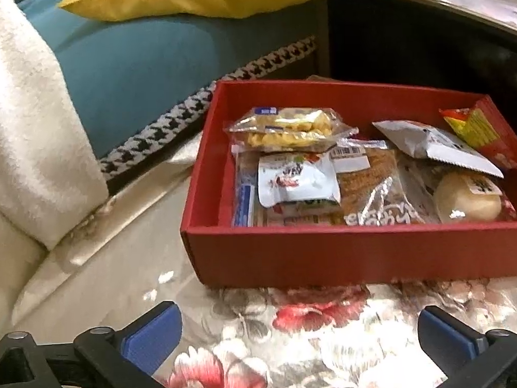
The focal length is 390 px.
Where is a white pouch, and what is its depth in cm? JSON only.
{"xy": [297, 180], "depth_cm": 27.7}
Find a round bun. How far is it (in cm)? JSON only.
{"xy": [467, 196], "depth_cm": 28.8}
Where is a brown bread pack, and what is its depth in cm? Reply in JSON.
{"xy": [375, 194], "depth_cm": 30.7}
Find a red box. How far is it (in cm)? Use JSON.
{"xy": [369, 253], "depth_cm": 25.7}
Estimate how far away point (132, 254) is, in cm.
31.6
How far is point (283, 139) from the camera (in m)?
0.307
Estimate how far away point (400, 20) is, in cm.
36.9
